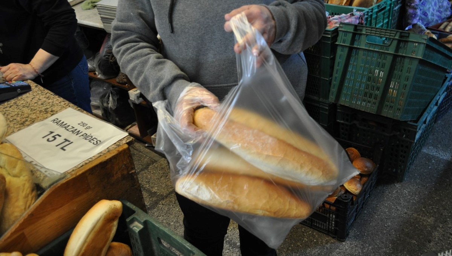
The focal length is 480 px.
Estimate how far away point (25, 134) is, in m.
1.186
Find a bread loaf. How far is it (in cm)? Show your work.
Location: (271, 147)
Edge pixels: (194, 112), (336, 177)
Span in pixels = sqrt((336 - 194)**2 + (177 - 112)**2) = 156 px
Actual span ~ 29.7 cm
Depth = focal length * actual span / span in pixels = 480 * 29.7 / 156 = 91.4 cm
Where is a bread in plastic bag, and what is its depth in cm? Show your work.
Location: (254, 149)
Edge pixels: (230, 21), (293, 225)
Span in pixels = sqrt((293 - 230)**2 + (225 - 21)**2) = 214 px
Actual span ~ 41.9 cm
Depth = focal length * actual span / span in pixels = 480 * 41.9 / 214 = 94.0 cm
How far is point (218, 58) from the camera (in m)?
1.153
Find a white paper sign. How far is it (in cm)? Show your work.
Location: (66, 139)
Edge pixels: (6, 139), (125, 132)
Span in pixels = sqrt((125 - 6)**2 + (139 - 132)**2) = 119 px
Actual span ~ 28.6 cm
Depth = focal length * actual span / span in pixels = 480 * 28.6 / 119 = 115.4 cm
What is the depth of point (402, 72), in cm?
168.0
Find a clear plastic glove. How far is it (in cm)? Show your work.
Location: (191, 104)
Edge pixels: (182, 130), (203, 87)
Span in pixels = sqrt((203 - 182)**2 + (130 - 87)**2) = 48 px
Actual span ~ 10.1 cm
Depth = focal length * actual span / span in pixels = 480 * 10.1 / 48 = 101.0 cm
